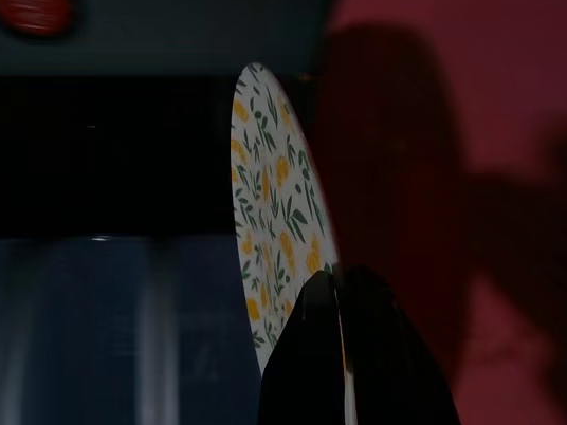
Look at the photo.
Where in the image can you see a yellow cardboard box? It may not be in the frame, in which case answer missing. missing
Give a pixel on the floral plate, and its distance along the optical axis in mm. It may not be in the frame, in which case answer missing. (272, 224), 175 mm
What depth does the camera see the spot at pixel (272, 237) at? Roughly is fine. About 178 mm.
